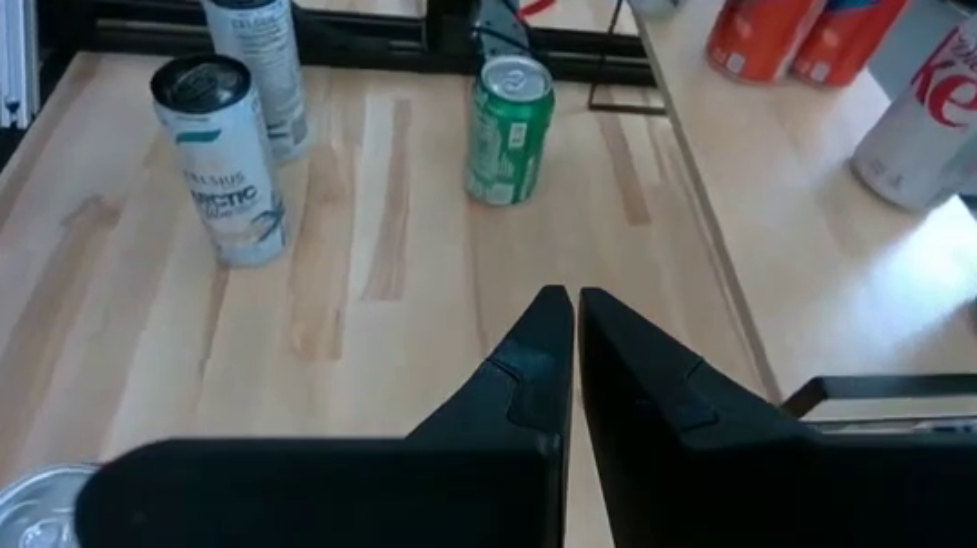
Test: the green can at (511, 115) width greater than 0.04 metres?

Yes

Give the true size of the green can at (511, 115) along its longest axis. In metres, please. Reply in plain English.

The true length of the green can at (511, 115), not its pixel size, is 0.127 metres.

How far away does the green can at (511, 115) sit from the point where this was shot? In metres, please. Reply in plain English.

Measured from the camera, the green can at (511, 115) is 0.441 metres away.

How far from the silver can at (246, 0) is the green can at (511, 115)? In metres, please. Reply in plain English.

The distance of the green can at (511, 115) from the silver can at (246, 0) is about 0.200 metres.

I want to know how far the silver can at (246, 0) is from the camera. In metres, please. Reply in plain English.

The distance from the camera to the silver can at (246, 0) is 0.405 metres.

